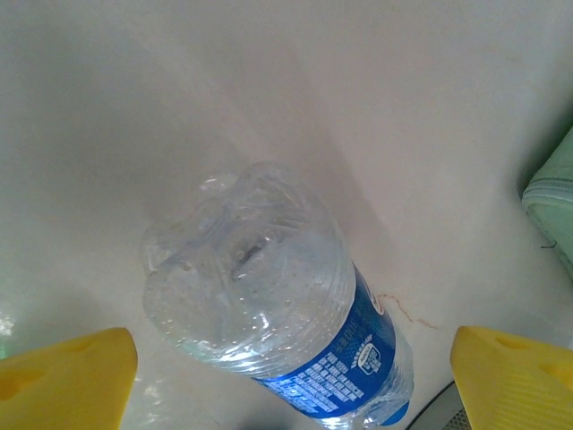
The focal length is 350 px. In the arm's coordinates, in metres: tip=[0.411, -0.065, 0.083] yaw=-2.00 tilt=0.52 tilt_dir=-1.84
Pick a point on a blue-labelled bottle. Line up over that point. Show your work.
Blue-labelled bottle: at (255, 288)
Going straight down, the gripper lands at: (282, 333)
Offset right in the picture ≈ -0.007 m
Offset up in the picture ≈ 0.015 m
Picture right, in the arm's axes = (cos(yaw), sin(yaw)) = (cos(-2.00), sin(-2.00)) = (-0.416, -0.909)
Picture up, in the arm's axes = (-sin(yaw), cos(yaw)) = (0.909, -0.416)
Move = offset right × picture right + offset up × picture up = -0.007 × (-0.416, -0.909) + 0.015 × (0.909, -0.416) = (0.017, 0.000) m
Target = tip + move = (0.411, -0.065) + (0.017, 0.000) = (0.428, -0.065) m
Distance to move = √(0.017² + 0.000²) = 0.017 m
Lined up before moving (within 0.02 m)? 0.017 < 0.02, so yes
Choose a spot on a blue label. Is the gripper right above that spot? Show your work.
Blue label: at (329, 387)
Going straight down, the gripper lands at: (282, 333)
Offset right in the picture ≈ 0.016 m
Offset up in the picture ≈ -0.027 m
Picture right, in the arm's axes = (cos(yaw), sin(yaw)) = (cos(-2.00), sin(-2.00)) = (-0.416, -0.909)
Picture up, in the arm's axes = (-sin(yaw), cos(yaw)) = (0.909, -0.416)
Move = offset right × picture right + offset up × picture up = 0.016 × (-0.416, -0.909) + (-0.027) × (0.909, -0.416) = (-0.031, -0.003) m
Target = tip + move = (0.411, -0.065) + (-0.031, -0.003) = (0.380, -0.068) m
Distance to move = √((-0.031)² + (-0.003)²) = 0.031 m
Lined up (within 0.02 m)? 0.031 ≥ 0.02, so no
